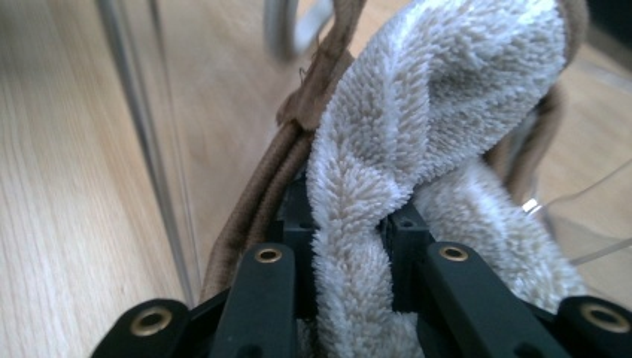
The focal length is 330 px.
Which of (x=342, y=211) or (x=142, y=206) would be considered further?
(x=142, y=206)

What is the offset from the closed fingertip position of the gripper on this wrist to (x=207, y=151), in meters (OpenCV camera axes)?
(-0.066, -0.021, 0.059)

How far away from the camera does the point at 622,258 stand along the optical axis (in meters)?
0.200

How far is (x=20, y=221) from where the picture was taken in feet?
0.428

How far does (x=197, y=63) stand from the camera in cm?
21.0

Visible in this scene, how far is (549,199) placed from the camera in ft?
0.707

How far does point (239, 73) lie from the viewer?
0.212m

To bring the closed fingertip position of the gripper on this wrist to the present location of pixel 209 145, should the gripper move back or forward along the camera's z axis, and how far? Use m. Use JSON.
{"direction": "forward", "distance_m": 0.062}

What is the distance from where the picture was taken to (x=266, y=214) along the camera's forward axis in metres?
0.104

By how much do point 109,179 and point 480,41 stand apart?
0.515 ft

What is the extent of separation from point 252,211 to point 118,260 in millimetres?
67

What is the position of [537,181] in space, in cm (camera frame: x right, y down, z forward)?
(15.4, 0.2, 22.4)

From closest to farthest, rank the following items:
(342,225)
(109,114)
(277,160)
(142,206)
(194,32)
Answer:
(342,225) < (277,160) < (142,206) < (109,114) < (194,32)

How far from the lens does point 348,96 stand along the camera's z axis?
80mm

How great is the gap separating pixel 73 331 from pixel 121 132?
0.095 metres

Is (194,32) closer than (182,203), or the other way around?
(182,203)

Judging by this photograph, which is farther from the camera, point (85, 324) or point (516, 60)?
point (85, 324)

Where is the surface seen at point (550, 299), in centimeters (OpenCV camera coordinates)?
(5.7, 2.9, 7.7)

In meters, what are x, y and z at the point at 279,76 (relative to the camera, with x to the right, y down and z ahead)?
(-0.024, -0.069, 0.220)

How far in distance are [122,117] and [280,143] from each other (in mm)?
114

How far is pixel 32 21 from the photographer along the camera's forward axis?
197 mm

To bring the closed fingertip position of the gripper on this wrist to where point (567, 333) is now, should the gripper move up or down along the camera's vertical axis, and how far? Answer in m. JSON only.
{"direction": "down", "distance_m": 0.020}

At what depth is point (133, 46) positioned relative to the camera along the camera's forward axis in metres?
0.205

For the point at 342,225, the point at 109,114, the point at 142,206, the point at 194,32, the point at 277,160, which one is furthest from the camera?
the point at 194,32

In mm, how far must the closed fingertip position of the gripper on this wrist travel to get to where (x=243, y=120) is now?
101

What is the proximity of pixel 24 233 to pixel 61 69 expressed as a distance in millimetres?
102

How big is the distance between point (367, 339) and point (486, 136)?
62 mm
